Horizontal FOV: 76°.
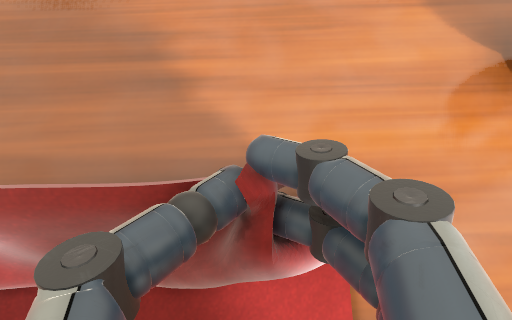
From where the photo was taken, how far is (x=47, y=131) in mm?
248

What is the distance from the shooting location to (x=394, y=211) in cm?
6.9

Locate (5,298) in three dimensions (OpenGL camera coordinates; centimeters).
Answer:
(-14.9, -8.3, -19.6)

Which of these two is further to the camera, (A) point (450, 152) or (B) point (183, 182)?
(A) point (450, 152)

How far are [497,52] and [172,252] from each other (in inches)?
12.29

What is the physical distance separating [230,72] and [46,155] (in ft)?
0.496

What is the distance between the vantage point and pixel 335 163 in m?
0.092

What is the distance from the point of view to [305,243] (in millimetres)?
114

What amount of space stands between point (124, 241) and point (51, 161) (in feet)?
0.627

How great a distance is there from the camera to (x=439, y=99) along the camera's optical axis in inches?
10.07

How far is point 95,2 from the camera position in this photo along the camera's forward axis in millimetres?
304

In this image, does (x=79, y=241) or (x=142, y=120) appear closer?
(x=79, y=241)

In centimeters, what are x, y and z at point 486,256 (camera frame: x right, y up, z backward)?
(14.5, -6.1, -20.7)

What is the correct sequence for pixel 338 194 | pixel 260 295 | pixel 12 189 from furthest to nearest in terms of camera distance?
pixel 260 295 > pixel 12 189 > pixel 338 194

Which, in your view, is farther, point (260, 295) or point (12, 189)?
point (260, 295)

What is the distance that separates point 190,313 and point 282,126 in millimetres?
140

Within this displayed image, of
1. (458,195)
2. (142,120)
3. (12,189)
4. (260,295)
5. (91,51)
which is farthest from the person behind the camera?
(91,51)

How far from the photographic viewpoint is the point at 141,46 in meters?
0.282

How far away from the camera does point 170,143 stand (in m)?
0.243

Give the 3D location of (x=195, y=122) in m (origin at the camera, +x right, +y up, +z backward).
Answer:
(-0.046, 0.028, -0.250)

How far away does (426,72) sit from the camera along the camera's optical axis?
0.875 ft

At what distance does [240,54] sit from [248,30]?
0.091 ft
